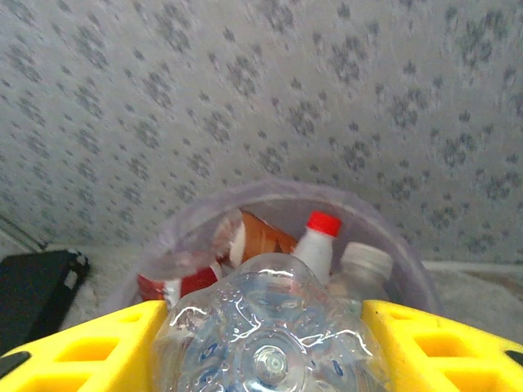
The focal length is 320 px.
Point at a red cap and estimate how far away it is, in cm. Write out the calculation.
Position in the image: (325, 224)
Edges: (309, 218), (338, 228)
Apparent span = sqrt((338 - 309)^2 + (228 - 218)^2) = 31 px
Physical span ≈ 2.8 cm
Distance from the camera = focal length * physical span / apparent span = 320 * 2.8 / 31 = 28.9 cm
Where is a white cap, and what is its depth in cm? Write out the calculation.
Position in the image: (358, 253)
Edges: (344, 251), (391, 266)
Apparent span = sqrt((391 - 344)^2 + (266 - 251)^2) = 49 px
Physical span ≈ 4.1 cm
Distance from the camera = focal length * physical span / apparent span = 320 * 4.1 / 49 = 26.8 cm
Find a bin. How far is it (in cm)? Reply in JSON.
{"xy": [283, 203], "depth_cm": 32.4}
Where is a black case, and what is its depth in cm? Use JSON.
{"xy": [41, 283], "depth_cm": 64.3}
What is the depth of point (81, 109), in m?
0.453
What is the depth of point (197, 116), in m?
0.419
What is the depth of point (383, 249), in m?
0.268
